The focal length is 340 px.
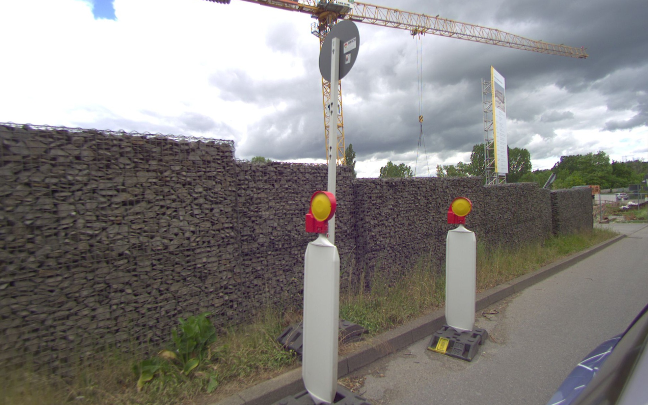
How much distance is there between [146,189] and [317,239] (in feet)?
7.18

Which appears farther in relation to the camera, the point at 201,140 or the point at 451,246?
the point at 451,246

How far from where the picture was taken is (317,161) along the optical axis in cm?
448

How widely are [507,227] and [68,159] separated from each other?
28.4ft

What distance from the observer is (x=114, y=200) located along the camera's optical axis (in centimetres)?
276

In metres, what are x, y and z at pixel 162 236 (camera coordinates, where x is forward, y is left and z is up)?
(2.98, 1.40, -0.32)

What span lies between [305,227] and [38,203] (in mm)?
2643

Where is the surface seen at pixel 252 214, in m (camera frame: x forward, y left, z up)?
(3.80, 0.77, -0.17)

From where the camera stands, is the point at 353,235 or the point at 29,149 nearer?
the point at 29,149

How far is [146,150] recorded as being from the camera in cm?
293

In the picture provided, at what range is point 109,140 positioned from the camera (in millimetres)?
2738

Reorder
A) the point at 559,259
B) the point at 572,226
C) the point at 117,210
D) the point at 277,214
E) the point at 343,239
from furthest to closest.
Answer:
the point at 572,226 > the point at 559,259 > the point at 343,239 > the point at 277,214 > the point at 117,210

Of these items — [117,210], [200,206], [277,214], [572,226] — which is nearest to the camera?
[117,210]

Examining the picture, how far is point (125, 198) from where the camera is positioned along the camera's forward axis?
2.82 metres

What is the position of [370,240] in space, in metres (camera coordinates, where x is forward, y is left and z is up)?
(4.78, -0.73, -0.58)

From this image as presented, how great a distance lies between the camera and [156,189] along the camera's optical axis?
9.79ft

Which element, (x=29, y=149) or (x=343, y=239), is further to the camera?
(x=343, y=239)

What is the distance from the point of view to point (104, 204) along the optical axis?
8.79 feet

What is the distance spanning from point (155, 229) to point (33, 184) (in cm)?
90

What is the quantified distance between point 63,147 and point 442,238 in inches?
223

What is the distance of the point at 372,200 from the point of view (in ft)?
16.1

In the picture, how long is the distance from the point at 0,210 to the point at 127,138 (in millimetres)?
972

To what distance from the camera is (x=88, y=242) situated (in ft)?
8.58
